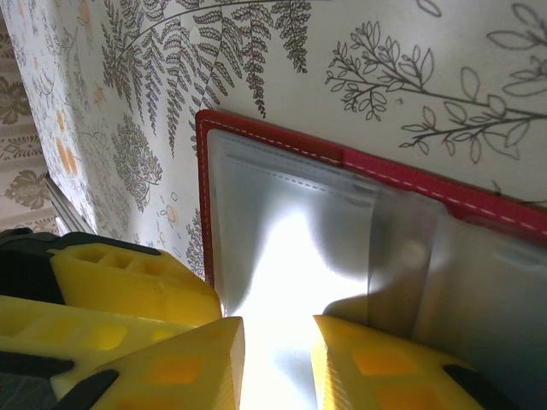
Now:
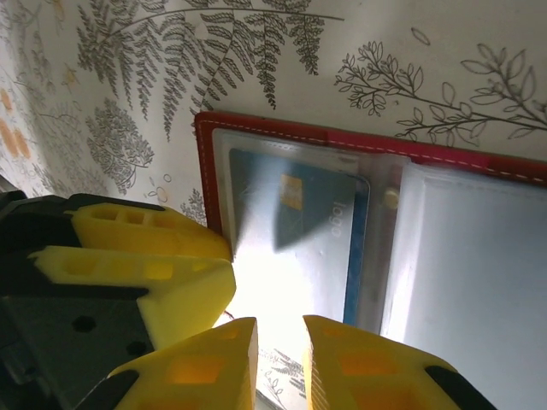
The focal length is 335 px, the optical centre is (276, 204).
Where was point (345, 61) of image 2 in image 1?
[336, 51]
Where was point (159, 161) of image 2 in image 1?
[167, 178]
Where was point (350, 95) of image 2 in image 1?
[344, 95]
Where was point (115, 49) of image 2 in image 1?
[129, 63]
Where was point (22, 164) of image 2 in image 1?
[72, 180]
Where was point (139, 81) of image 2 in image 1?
[148, 95]
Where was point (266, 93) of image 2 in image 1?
[255, 99]
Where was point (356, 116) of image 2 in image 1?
[352, 122]
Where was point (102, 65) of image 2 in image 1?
[120, 80]
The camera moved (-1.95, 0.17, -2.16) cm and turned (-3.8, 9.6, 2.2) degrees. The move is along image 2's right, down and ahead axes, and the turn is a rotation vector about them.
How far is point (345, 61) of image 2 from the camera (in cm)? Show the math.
Same point in image 1: (336, 51)
Lens distortion: small
Without the rotation = (336, 51) rotated by (3.8, -9.6, -2.2) degrees = (274, 25)
Parallax in x = 274 - 345 = -71 px
Pixels from centre = 274 - 276 = -2 px
Depth = (focal length × move right - pixels from centre × move ahead) / parallax = (335 × (-1.95) - (-2) × (-2.16)) / (-71) = (-653.25 - 4.32) / (-71) = -657.57 / (-71) = 9.3 cm
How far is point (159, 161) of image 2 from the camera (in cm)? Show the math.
Same point in image 1: (167, 178)
Lens distortion: small
Without the rotation = (167, 178) rotated by (3.8, -9.6, -2.2) degrees = (98, 158)
Parallax in x = 98 - 159 = -61 px
Pixels from centre = 98 - 276 = -178 px
Depth = (focal length × move right - pixels from centre × move ahead) / parallax = (335 × (-1.95) - (-178) × (-2.16)) / (-61) = (-653.25 - 384.48) / (-61) = -1037.73 / (-61) = 17.0 cm
